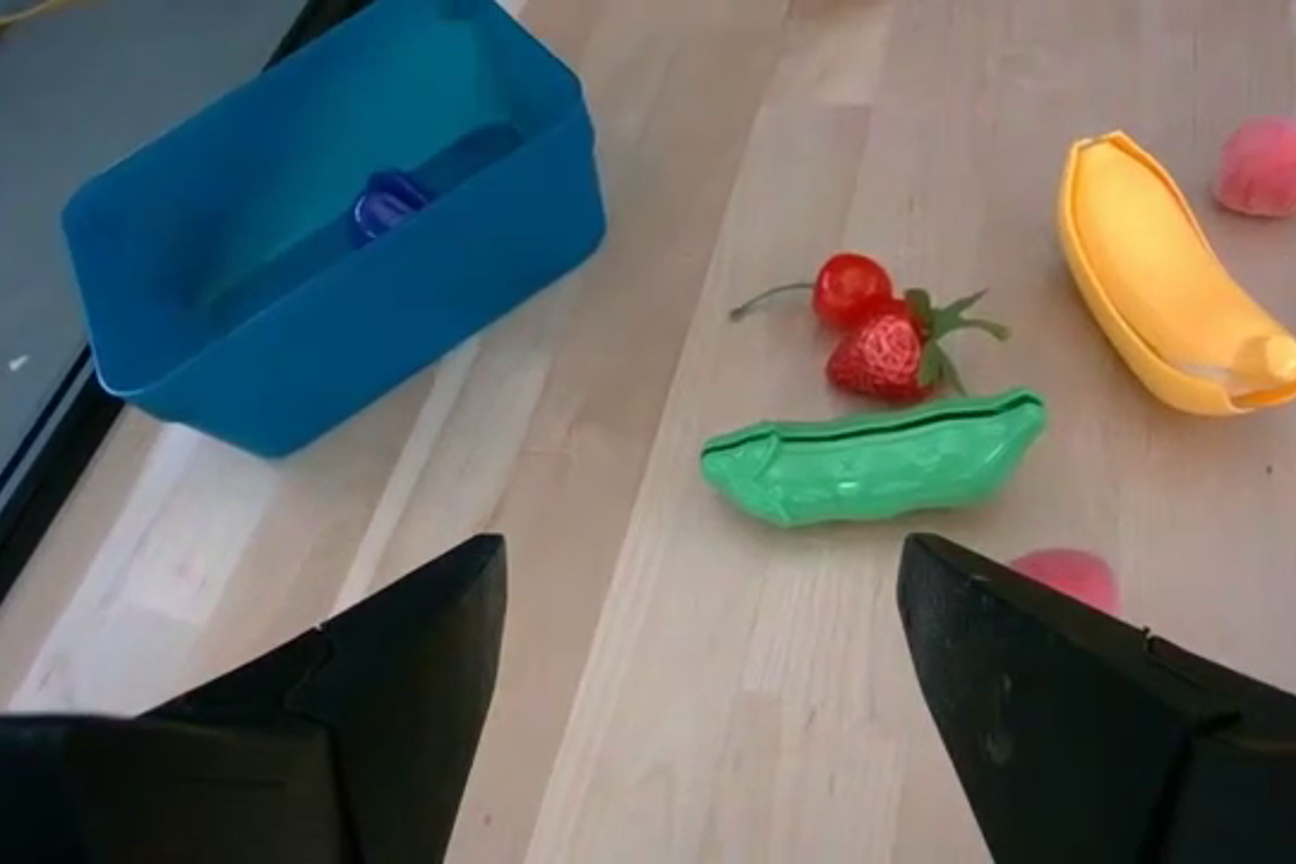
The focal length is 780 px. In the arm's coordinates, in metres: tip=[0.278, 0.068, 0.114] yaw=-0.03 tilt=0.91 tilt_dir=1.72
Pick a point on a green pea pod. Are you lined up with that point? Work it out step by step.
Green pea pod: pixel (870, 466)
Spot straight below the gripper: (771, 731)
Gap right in the picture: about 0.034 m
Gap up in the picture: about 0.063 m
Picture right, in the arm's axes = (cos(yaw), sin(yaw)) = (cos(-0.03), sin(-0.03)) = (1.000, -0.030)
Picture up, in the arm's axes = (-sin(yaw), cos(yaw)) = (0.030, 1.000)
Move = gap right * picture right + gap up * picture up = 0.034 * (1.000, -0.030) + 0.063 * (0.030, 1.000) = (0.036, 0.062) m
Goal = tip + move = (0.278, 0.068) + (0.036, 0.062) = (0.314, 0.130) m
Length of the move = sqrt(0.036^2 + 0.062^2) = 0.072 m
Lined up (within 0.02 m)? 0.072 >= 0.02, so no
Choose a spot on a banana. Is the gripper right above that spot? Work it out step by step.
Banana: pixel (1210, 351)
Spot straight below the gripper: (771, 731)
Gap right in the picture: about 0.121 m
Gap up in the picture: about 0.080 m
Picture right, in the arm's axes = (cos(yaw), sin(yaw)) = (cos(-0.03), sin(-0.03)) = (1.000, -0.030)
Picture up, in the arm's axes = (-sin(yaw), cos(yaw)) = (0.030, 1.000)
Move = gap right * picture right + gap up * picture up = 0.121 * (1.000, -0.030) + 0.080 * (0.030, 1.000) = (0.123, 0.076) m
Goal = tip + move = (0.278, 0.068) + (0.123, 0.076) = (0.401, 0.144) m
Length of the move = sqrt(0.123^2 + 0.076^2) = 0.145 m
Lined up (within 0.02 m)? 0.145 >= 0.02, so no
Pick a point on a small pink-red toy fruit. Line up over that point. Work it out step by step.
Small pink-red toy fruit: pixel (1280, 154)
Spot straight below the gripper: (771, 731)
Gap right in the picture: about 0.168 m
Gap up in the picture: about 0.152 m
Picture right, in the arm's axes = (cos(yaw), sin(yaw)) = (cos(-0.03), sin(-0.03)) = (1.000, -0.030)
Picture up, in the arm's axes = (-sin(yaw), cos(yaw)) = (0.030, 1.000)
Move = gap right * picture right + gap up * picture up = 0.168 * (1.000, -0.030) + 0.152 * (0.030, 1.000) = (0.173, 0.147) m
Goal = tip + move = (0.278, 0.068) + (0.173, 0.147) = (0.451, 0.215) m
Length of the move = sqrt(0.173^2 + 0.147^2) = 0.227 m
Lined up already (within 0.02 m)? 0.227 >= 0.02, so no
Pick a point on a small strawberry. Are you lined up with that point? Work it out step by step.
Small strawberry: pixel (891, 363)
Spot straight below the gripper: (771, 731)
Gap right in the picture: about 0.045 m
Gap up in the picture: about 0.096 m
Picture right, in the arm's axes = (cos(yaw), sin(yaw)) = (cos(-0.03), sin(-0.03)) = (1.000, -0.030)
Picture up, in the arm's axes = (-sin(yaw), cos(yaw)) = (0.030, 1.000)
Move = gap right * picture right + gap up * picture up = 0.045 * (1.000, -0.030) + 0.096 * (0.030, 1.000) = (0.048, 0.095) m
Goal = tip + move = (0.278, 0.068) + (0.048, 0.095) = (0.326, 0.163) m
Length of the move = sqrt(0.048^2 + 0.095^2) = 0.106 m
Lined up (within 0.02 m)? 0.106 >= 0.02, so no
